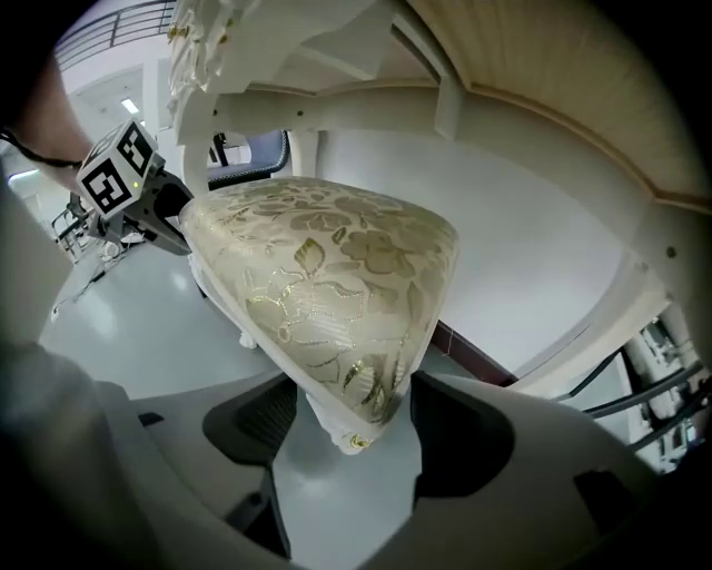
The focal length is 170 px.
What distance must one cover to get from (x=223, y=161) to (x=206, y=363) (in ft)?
3.09

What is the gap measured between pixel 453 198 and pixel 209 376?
2.430ft

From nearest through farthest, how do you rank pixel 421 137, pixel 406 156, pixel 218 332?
pixel 421 137 < pixel 406 156 < pixel 218 332

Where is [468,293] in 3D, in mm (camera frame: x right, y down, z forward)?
(281, 14, 364)

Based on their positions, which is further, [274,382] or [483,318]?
[483,318]

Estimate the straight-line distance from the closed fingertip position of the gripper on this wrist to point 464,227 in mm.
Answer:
371

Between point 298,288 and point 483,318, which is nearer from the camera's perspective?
point 298,288

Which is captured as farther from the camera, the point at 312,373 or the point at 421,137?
the point at 421,137

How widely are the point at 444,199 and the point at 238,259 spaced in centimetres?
39.7

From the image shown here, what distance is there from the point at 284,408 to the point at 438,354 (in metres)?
0.53

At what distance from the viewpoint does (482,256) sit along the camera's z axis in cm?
30.9

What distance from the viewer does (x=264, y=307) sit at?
0.256 ft

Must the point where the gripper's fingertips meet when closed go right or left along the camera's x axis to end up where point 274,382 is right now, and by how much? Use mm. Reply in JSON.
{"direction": "left", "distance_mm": 28}

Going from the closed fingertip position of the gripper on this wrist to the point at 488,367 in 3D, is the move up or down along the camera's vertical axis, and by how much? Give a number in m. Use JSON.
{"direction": "down", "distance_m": 0.181}

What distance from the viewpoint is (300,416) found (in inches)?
12.48

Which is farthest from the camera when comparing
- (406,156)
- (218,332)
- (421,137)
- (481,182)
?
(218,332)

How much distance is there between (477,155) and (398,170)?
18.4cm

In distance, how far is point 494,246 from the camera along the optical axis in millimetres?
283

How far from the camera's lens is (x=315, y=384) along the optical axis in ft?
0.22

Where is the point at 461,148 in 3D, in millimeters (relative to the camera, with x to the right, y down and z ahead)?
(219, -284, 250)

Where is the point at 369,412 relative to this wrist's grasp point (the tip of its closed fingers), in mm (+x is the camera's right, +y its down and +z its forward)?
(14, -1, -47)

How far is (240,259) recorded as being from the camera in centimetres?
8.6

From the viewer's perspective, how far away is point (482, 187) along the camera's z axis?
0.847 ft

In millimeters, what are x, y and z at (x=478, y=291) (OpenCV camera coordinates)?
(296, 9, 344)

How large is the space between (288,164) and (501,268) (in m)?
0.70

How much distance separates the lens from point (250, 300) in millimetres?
81

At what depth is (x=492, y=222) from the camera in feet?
0.89
